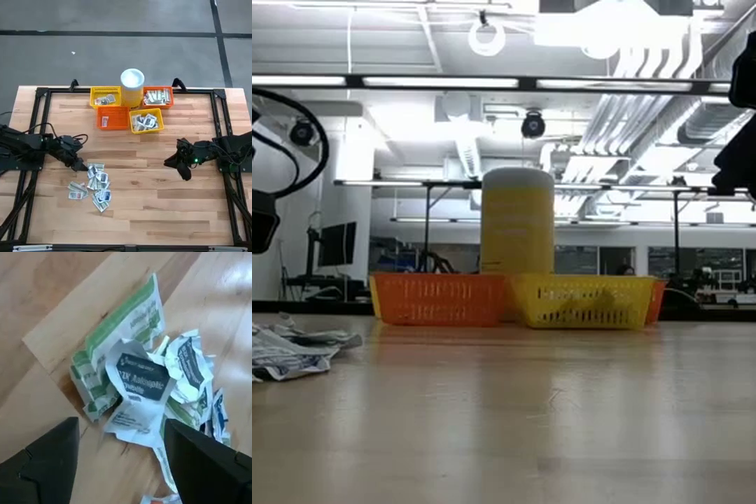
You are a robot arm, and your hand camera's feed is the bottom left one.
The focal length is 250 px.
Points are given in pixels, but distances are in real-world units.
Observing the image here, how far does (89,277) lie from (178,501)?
0.485 feet

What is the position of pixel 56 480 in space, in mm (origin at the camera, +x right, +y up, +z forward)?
(-20, -30, 71)

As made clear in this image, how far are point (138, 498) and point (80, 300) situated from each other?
0.112 meters

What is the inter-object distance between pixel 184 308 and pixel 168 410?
0.217 ft

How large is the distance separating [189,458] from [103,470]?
50mm

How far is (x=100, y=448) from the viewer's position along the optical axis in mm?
114

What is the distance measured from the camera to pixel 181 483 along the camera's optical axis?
3.49 inches

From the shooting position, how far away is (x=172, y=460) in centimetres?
9.5

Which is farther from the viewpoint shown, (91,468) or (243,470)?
(91,468)

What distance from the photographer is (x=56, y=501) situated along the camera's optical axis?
0.072 meters

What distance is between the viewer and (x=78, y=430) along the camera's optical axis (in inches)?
3.87

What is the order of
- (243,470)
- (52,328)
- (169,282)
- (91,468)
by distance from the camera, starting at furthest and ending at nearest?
(169,282), (91,468), (52,328), (243,470)

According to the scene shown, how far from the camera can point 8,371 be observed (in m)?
0.077

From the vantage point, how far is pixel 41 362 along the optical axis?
0.283 feet

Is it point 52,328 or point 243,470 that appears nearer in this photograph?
point 243,470

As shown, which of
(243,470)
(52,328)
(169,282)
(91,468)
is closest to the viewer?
(243,470)

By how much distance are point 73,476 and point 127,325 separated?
6.9 cm

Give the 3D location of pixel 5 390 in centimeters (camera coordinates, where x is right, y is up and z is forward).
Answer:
(-3.9, -0.4, 7.7)

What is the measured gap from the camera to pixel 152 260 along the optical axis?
132mm

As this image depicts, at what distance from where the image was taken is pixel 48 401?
9.0 centimetres

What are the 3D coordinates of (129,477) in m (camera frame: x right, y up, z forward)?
(0.002, -0.053, 0.134)

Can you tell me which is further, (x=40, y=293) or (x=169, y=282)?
(x=169, y=282)
